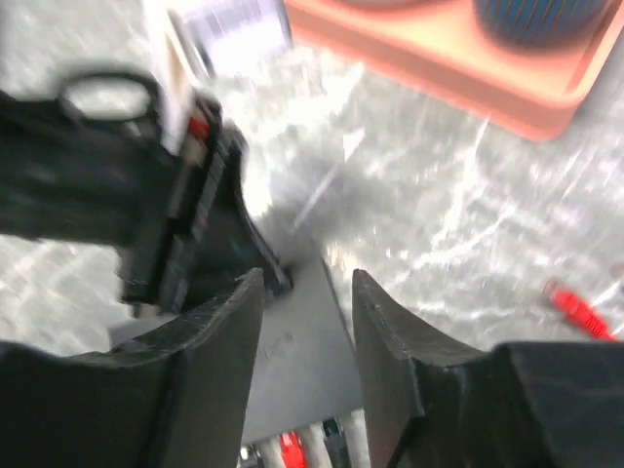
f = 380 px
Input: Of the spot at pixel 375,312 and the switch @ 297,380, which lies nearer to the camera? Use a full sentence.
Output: From the camera's viewpoint, the closer of the spot at pixel 375,312 and the switch @ 297,380 is the spot at pixel 375,312.
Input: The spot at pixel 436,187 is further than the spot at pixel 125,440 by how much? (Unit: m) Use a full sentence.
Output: Compared with the spot at pixel 125,440, the spot at pixel 436,187 is farther from the lens by 0.227m.
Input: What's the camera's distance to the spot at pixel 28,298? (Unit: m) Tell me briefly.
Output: The spot at pixel 28,298 sits 0.312m from the camera.
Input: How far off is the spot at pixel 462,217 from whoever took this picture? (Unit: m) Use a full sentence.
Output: The spot at pixel 462,217 has a depth from the camera of 0.271m.
